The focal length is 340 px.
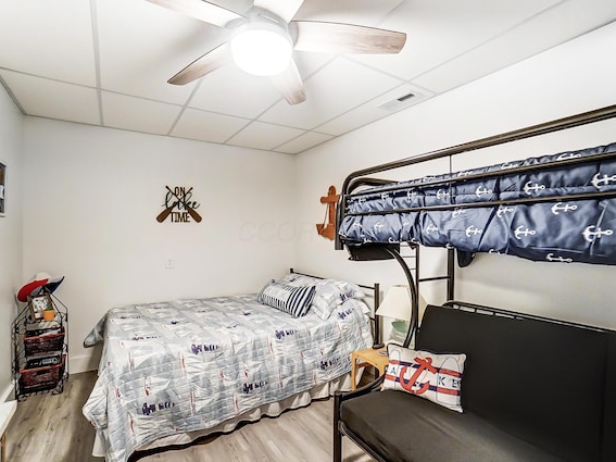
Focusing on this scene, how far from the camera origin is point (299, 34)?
165cm

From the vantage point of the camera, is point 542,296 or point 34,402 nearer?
point 542,296

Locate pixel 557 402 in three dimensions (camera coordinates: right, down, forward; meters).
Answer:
(1.19, 0.82, 1.60)

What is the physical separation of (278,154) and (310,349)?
2711mm

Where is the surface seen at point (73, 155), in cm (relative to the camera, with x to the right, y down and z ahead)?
(-236, -75, 338)

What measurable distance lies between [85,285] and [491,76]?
4033mm

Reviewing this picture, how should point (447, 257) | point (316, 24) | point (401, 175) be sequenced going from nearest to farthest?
point (316, 24), point (447, 257), point (401, 175)

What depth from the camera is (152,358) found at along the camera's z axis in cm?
220

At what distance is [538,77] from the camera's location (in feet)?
6.87

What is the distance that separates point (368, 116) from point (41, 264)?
345 cm

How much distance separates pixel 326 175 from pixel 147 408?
290 centimetres

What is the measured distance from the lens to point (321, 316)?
308 cm

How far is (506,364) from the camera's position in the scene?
1.82 meters

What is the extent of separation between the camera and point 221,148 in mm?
4151

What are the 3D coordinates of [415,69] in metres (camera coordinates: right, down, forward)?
(0.73, -1.10, 2.28)

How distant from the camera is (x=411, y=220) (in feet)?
5.70

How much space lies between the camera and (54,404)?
9.09 feet

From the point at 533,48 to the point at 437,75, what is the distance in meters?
0.56

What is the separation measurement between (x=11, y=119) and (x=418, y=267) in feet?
11.7

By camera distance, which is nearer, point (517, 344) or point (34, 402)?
point (517, 344)

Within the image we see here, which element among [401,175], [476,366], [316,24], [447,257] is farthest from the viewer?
[401,175]

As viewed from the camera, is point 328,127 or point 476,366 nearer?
point 476,366

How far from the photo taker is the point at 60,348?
303 centimetres
